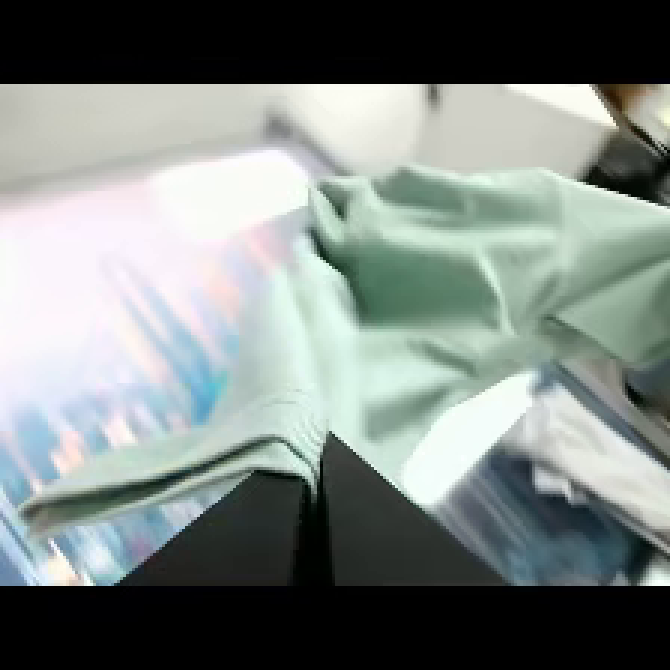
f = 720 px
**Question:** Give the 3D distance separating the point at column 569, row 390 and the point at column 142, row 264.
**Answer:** 68.5 cm

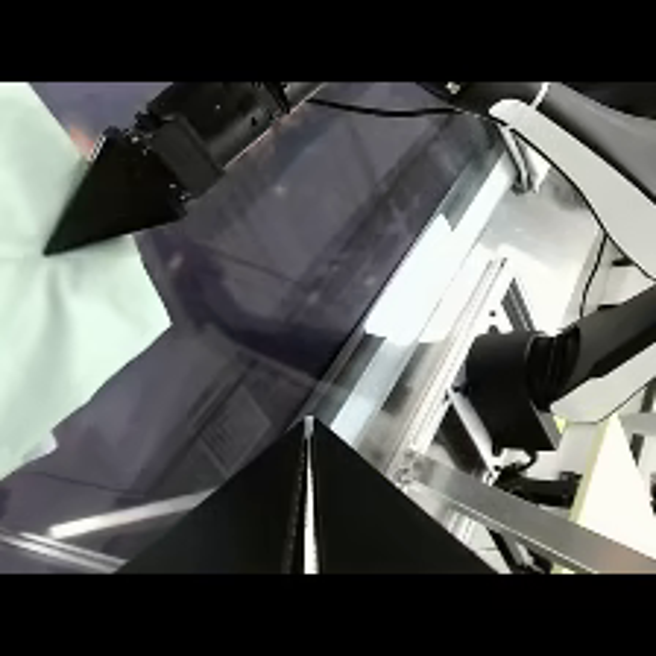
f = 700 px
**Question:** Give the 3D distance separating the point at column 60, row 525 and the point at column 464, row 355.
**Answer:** 48.2 cm

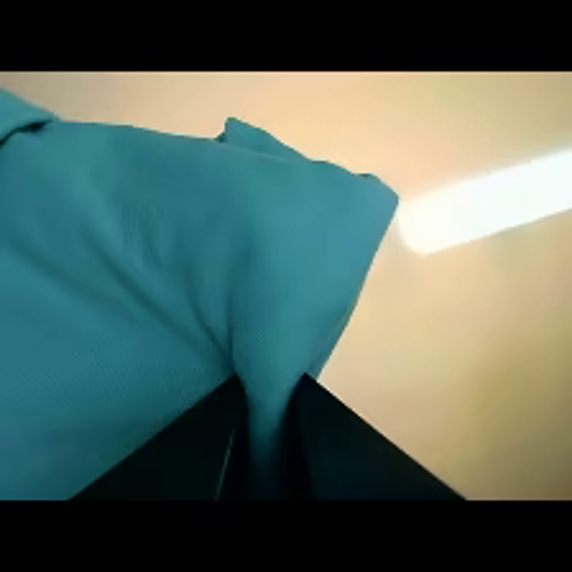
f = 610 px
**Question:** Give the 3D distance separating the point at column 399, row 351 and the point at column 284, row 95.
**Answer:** 11.3 cm

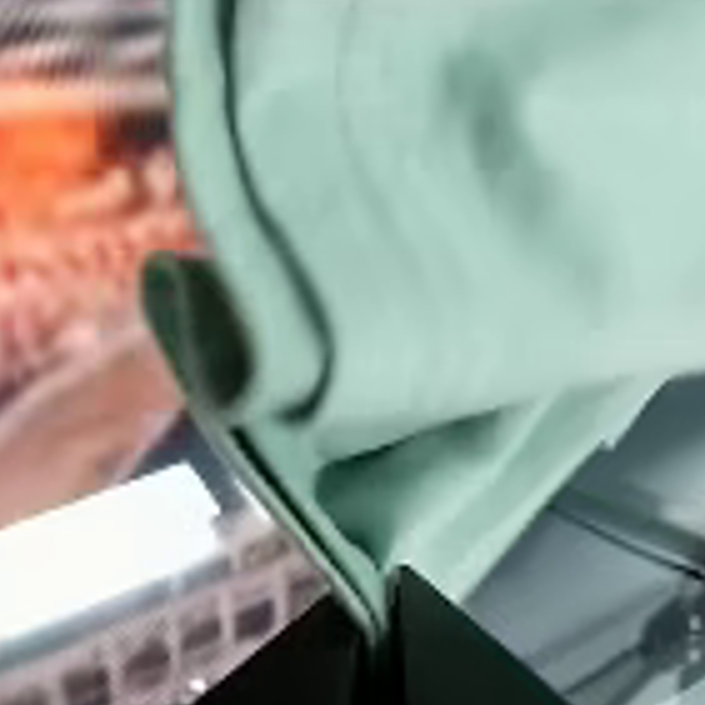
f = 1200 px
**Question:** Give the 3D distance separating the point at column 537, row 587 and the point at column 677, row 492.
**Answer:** 5.4 cm

